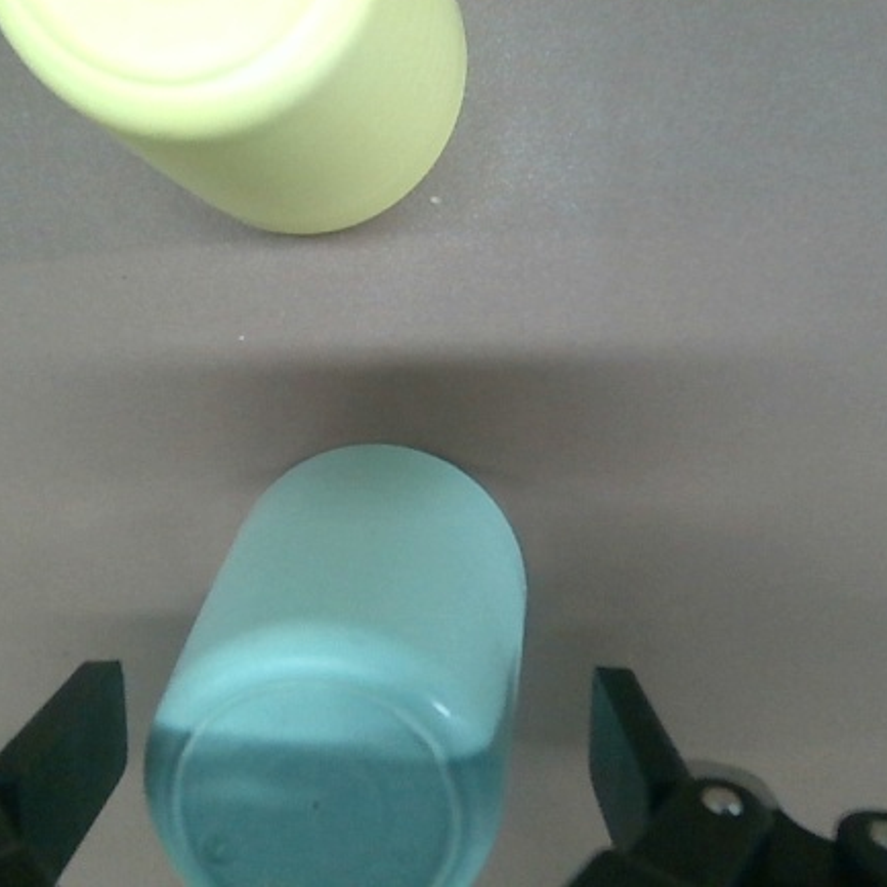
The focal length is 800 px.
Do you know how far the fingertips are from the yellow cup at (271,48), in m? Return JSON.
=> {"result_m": 0.122}
